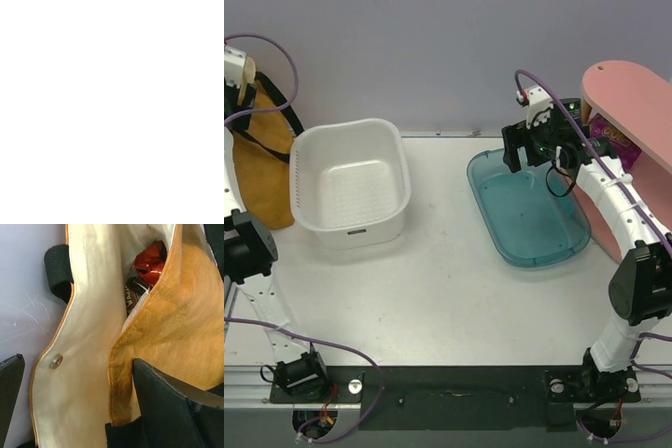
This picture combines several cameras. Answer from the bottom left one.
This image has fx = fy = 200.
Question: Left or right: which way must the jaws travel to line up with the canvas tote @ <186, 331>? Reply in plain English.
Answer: To grasp the canvas tote @ <186, 331>, the jaws have to slide right.

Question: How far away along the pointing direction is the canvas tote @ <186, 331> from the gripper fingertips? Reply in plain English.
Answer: In the gripper's forward direction, the gap from the tips to the canvas tote @ <186, 331> measures 0.035 meters.

